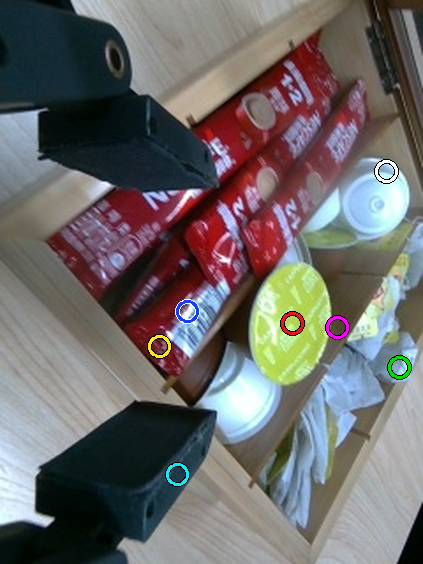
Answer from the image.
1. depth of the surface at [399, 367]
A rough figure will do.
The depth is 25 cm.
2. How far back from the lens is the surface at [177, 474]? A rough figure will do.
8 cm, roughly.
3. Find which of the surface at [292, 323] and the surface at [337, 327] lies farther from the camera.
That's the surface at [337, 327].
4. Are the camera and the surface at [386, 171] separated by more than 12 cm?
yes
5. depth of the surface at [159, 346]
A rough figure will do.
It's about 14 cm away.
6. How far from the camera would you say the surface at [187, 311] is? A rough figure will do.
I'd estimate 14 cm.
